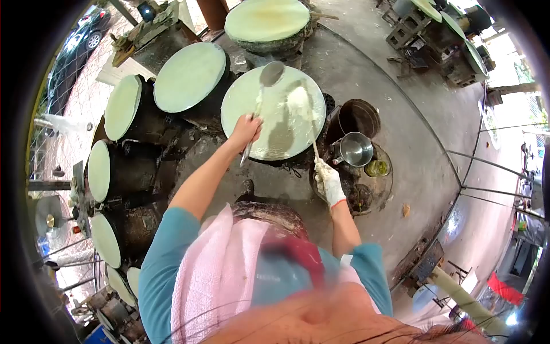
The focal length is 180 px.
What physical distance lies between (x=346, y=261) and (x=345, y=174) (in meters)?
0.514

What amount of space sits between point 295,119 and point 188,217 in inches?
18.41

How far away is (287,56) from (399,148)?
1.213m

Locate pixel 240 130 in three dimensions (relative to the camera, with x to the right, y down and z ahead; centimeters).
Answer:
(-8.5, -10.0, 41.8)

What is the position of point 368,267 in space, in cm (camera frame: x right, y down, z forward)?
(19.6, 20.1, 29.6)

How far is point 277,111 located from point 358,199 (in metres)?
0.499

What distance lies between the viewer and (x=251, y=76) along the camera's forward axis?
62.2cm

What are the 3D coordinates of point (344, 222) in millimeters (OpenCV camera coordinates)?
(197, 144, 464)

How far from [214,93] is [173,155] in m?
0.821

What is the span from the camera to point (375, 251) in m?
0.349

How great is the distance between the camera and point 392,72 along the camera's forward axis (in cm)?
132.3

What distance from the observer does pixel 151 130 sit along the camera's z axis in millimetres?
823

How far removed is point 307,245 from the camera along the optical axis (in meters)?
0.351

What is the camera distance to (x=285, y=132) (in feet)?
2.015

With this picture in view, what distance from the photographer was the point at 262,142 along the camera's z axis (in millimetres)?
614

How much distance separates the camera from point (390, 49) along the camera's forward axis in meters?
1.321

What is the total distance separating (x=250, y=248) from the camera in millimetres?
256
